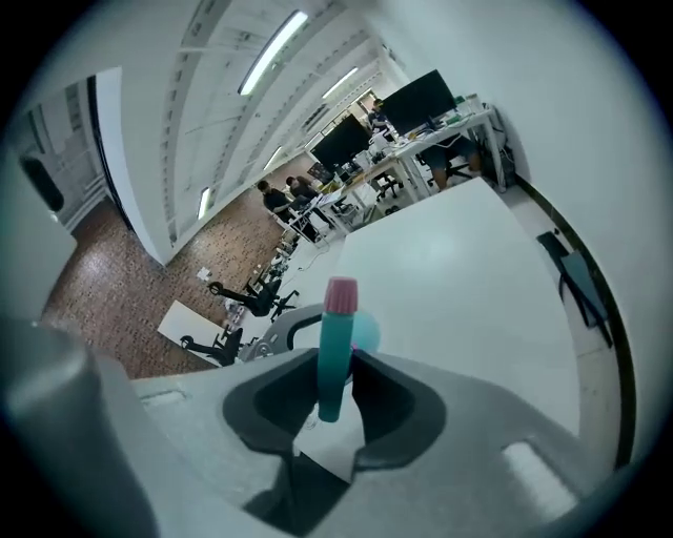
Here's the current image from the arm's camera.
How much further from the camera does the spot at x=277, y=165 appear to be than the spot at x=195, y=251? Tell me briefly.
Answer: Around 1.31 m, I think.
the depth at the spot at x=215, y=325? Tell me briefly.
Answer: Somewhere near 2.98 m.
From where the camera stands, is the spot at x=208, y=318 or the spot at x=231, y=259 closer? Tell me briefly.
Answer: Looks like the spot at x=208, y=318.
